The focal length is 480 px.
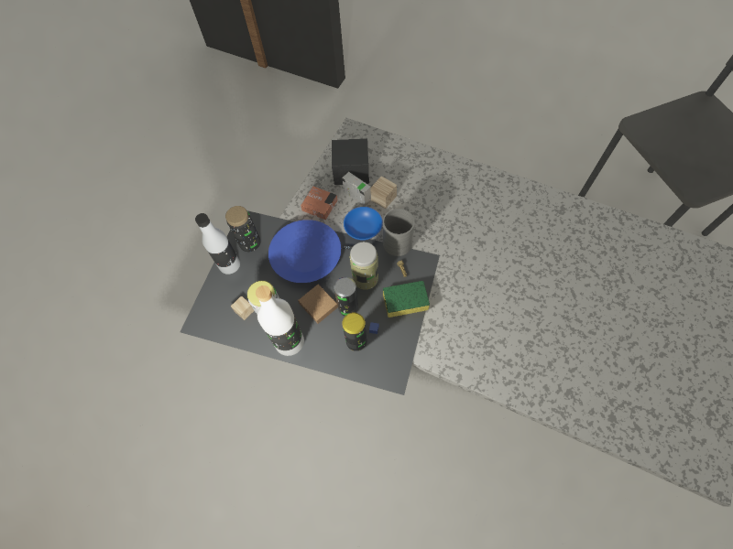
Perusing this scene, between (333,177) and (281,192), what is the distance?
3.000 ft

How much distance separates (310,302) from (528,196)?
713mm

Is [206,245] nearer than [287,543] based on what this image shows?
Yes

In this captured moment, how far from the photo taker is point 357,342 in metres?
1.15

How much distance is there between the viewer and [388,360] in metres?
1.19

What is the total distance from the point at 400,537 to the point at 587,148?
193.0 cm

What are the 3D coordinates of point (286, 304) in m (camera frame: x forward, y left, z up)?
(1.055, 0.177, -0.066)

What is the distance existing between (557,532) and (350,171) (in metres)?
1.37

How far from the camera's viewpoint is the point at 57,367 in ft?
6.28

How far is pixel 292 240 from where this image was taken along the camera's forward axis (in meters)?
1.36

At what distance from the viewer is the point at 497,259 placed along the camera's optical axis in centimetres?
131.5

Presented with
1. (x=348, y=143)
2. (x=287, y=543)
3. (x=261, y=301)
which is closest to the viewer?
(x=261, y=301)

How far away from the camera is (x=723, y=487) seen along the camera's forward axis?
1041 mm

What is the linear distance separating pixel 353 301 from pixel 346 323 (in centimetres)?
9.0

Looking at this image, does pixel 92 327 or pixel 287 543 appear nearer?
pixel 287 543

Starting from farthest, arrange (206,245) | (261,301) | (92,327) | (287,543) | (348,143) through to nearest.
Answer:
(92,327) → (287,543) → (348,143) → (206,245) → (261,301)

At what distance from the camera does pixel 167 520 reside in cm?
165.0

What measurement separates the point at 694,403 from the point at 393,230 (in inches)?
33.47

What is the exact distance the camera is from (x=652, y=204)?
2.17 m

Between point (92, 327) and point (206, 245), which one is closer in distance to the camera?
point (206, 245)

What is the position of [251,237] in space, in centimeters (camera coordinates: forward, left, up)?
(129.3, 31.2, 10.1)

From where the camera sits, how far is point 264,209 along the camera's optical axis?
7.329 feet

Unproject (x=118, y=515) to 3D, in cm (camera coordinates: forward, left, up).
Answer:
(166.1, 86.3, -84.0)
